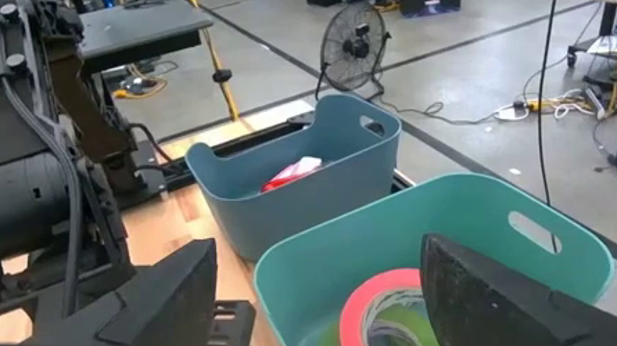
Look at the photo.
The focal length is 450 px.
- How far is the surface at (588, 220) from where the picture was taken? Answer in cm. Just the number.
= 177
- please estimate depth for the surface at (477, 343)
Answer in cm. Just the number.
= 8
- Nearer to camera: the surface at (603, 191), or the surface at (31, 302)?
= surface at (31, 302)
